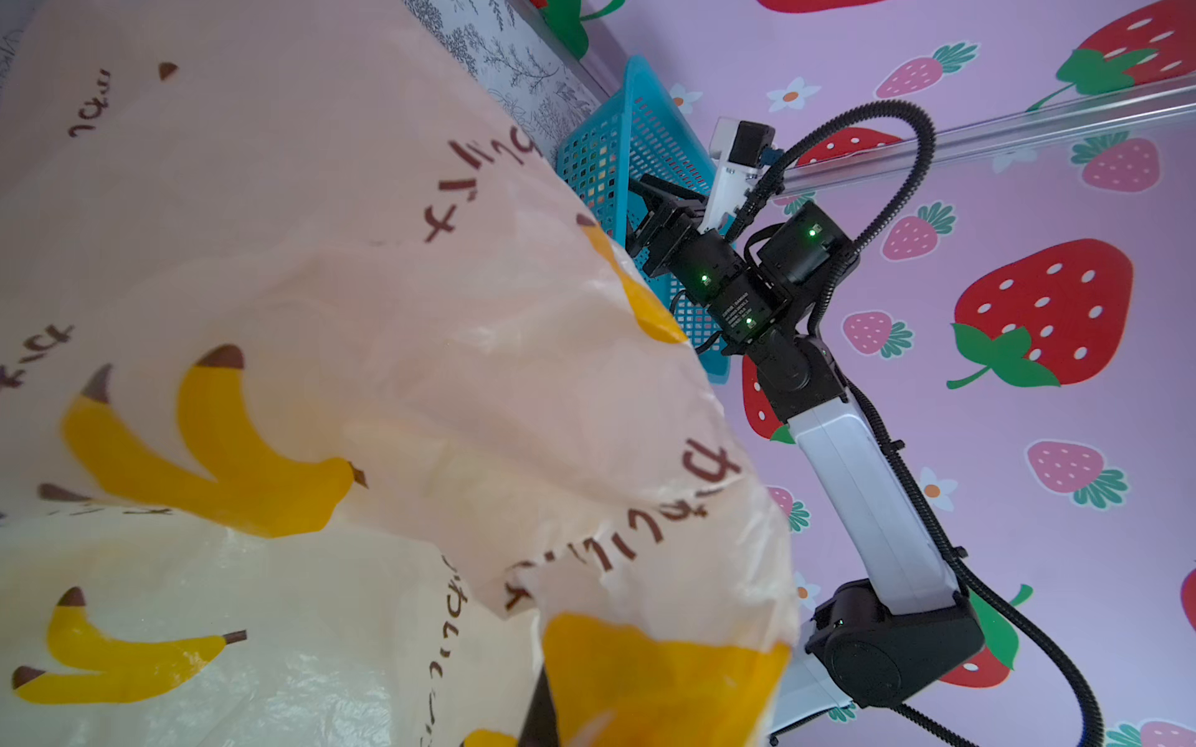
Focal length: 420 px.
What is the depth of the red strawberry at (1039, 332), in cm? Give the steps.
Physical span: about 17.2 cm
Endpoints: (1038, 252), (1041, 385)
Apparent span = sqrt((1041 - 1038)^2 + (385 - 252)^2) = 133 px
Distance from the camera = focal length * physical span / apparent span = 420 * 17.2 / 133 = 54.3 cm
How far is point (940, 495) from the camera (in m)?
0.628
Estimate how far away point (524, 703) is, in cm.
12.5
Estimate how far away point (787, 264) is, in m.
0.371
